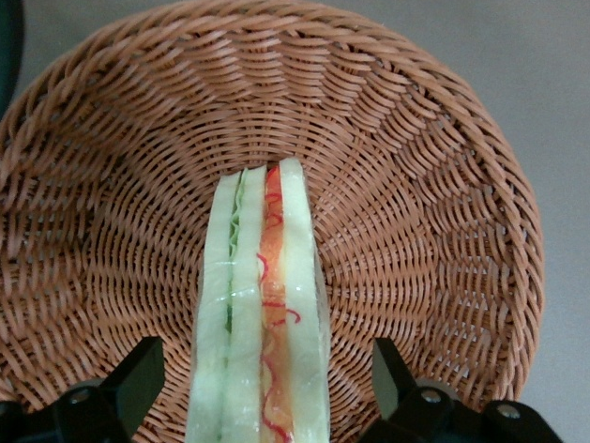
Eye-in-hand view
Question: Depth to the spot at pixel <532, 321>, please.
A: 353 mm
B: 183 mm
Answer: B

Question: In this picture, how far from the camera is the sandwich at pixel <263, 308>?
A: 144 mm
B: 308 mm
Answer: A

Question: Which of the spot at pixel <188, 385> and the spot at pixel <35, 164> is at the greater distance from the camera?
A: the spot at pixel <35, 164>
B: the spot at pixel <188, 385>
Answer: B

